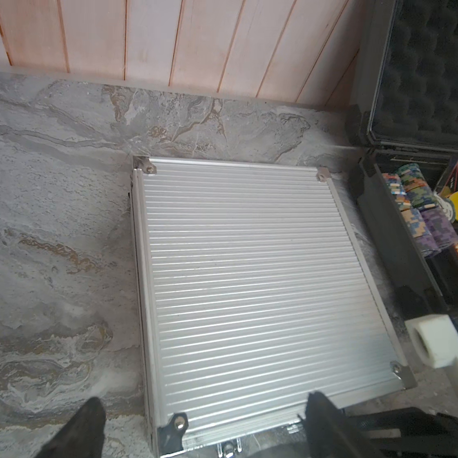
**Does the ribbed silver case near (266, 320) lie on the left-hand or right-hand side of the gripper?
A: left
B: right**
B

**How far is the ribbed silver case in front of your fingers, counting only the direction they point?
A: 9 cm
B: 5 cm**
A

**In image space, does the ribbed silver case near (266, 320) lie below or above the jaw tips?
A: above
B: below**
A

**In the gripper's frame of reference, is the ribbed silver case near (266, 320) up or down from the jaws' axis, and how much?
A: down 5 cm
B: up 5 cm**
A

